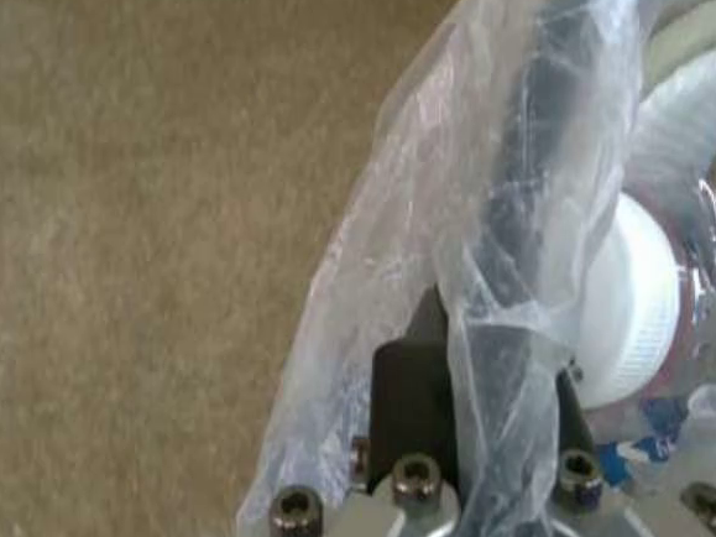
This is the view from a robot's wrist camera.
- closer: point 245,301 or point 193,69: Point 245,301
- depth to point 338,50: 57.8 cm
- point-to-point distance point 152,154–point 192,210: 5.4 cm
